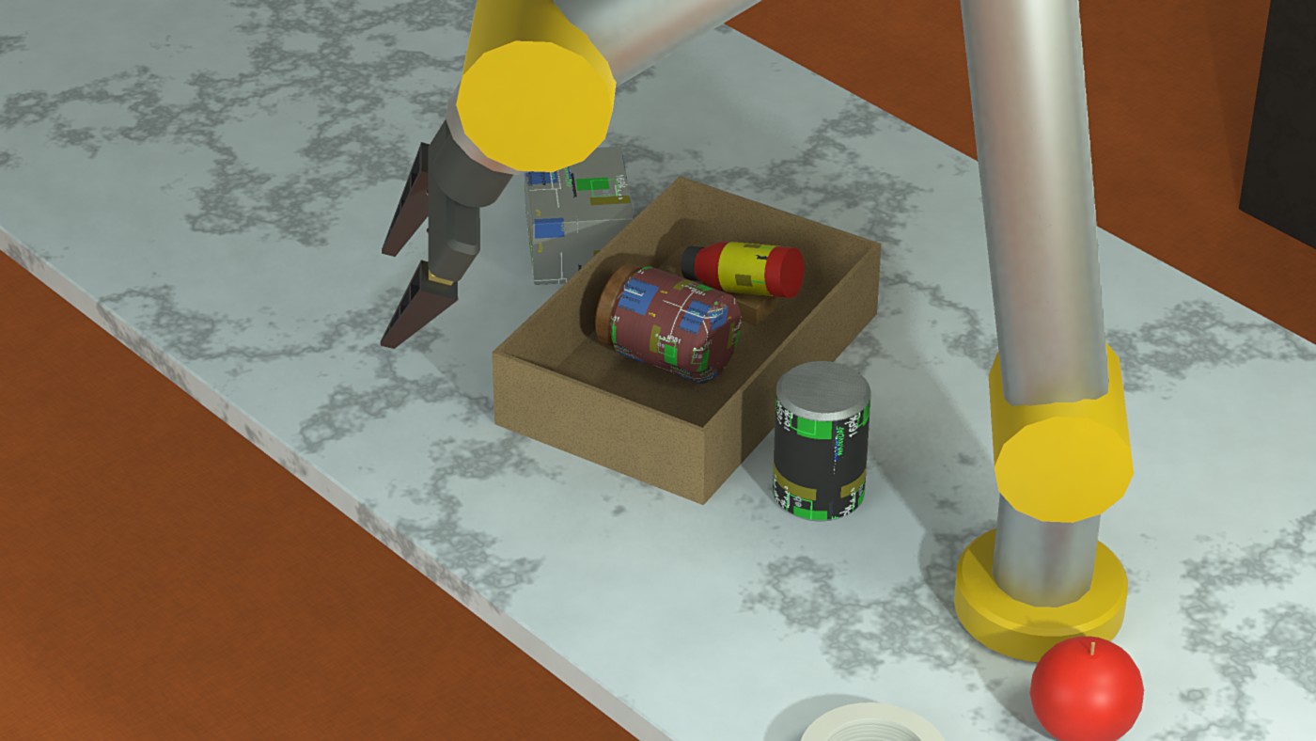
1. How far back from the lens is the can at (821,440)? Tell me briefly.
Depth: 2.23 m.
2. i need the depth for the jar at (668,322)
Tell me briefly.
Around 2.38 m.
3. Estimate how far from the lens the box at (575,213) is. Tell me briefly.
It's roughly 2.50 m from the lens.
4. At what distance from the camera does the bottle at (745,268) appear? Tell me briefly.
Depth: 2.44 m.
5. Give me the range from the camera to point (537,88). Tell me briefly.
The camera is 1.81 m from point (537,88).
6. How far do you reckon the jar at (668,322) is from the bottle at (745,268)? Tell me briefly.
About 0.10 m apart.
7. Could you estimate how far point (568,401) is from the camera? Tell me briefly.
Somewhere near 2.31 m.
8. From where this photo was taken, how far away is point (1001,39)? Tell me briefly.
Point (1001,39) sits about 1.86 m away.
